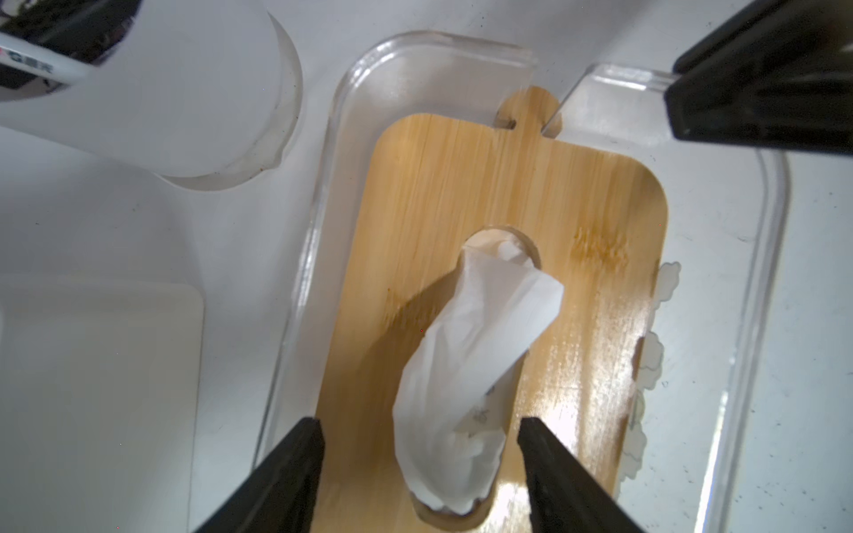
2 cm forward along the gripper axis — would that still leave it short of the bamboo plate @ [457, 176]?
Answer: Yes
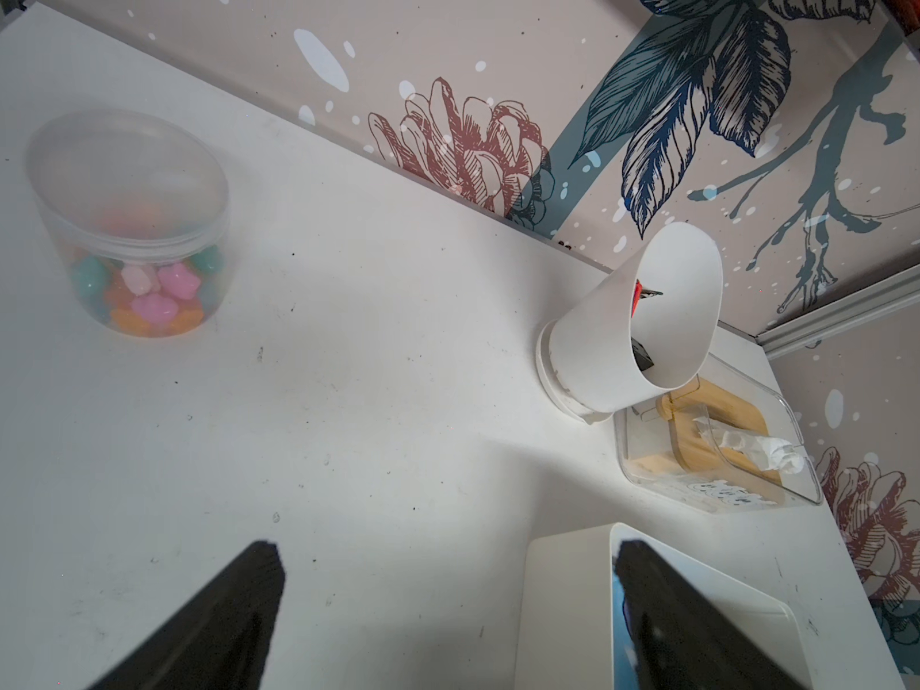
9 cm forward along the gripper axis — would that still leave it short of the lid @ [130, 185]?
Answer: Yes
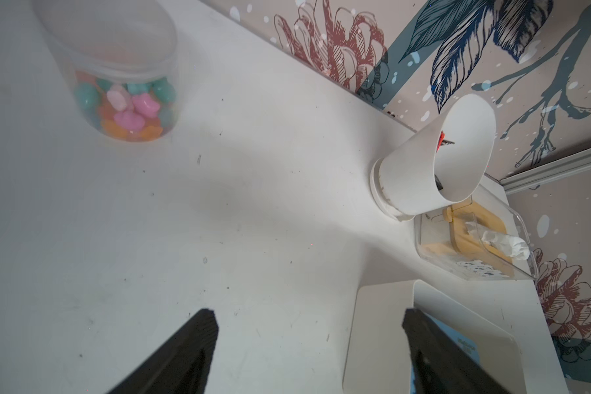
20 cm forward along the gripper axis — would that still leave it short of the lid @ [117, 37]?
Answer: No
